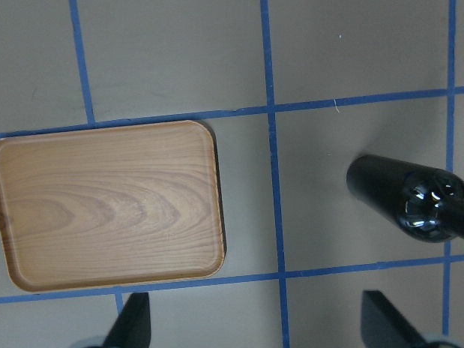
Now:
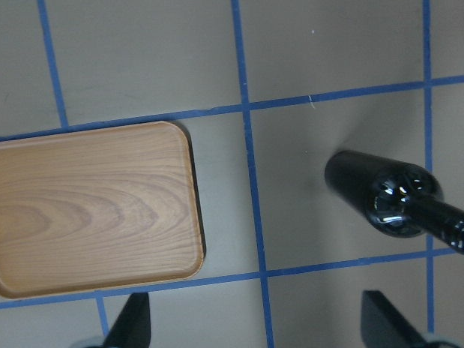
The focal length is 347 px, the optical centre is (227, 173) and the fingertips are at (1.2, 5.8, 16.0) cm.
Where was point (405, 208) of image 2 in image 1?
[439, 213]
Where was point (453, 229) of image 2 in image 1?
out of view
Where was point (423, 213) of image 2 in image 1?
[456, 218]
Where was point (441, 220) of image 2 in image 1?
out of view
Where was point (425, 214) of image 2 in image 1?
[458, 220]
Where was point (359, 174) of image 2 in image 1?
[386, 178]
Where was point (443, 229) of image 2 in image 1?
out of view
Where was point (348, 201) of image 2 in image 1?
[374, 205]
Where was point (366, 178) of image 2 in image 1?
[395, 183]
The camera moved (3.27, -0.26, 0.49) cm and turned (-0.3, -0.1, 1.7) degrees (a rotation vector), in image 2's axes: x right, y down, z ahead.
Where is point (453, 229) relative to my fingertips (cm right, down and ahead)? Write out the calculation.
Match in image 1: out of view, so can't triangulate
Depth ≈ 24.5 cm
Right of the camera ≈ 16.1 cm
Down from the camera ≈ 4.0 cm
From the fingertips = (right, down, depth) - fingertips = (16.1, 4.0, 24.5) - (1.2, 5.8, 16.0) = (14.9, -1.8, 8.5) cm
Between the fingers? no
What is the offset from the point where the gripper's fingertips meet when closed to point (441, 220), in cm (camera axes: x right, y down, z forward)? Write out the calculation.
Match in image 1: out of view, so can't triangulate
Depth ≈ 25.9 cm
Right of the camera ≈ 16.1 cm
Down from the camera ≈ 3.6 cm
From the fingertips = (right, down, depth) - fingertips = (16.1, 3.6, 25.9) - (1.2, 5.8, 16.0) = (14.9, -2.2, 9.9) cm
Between the fingers? no
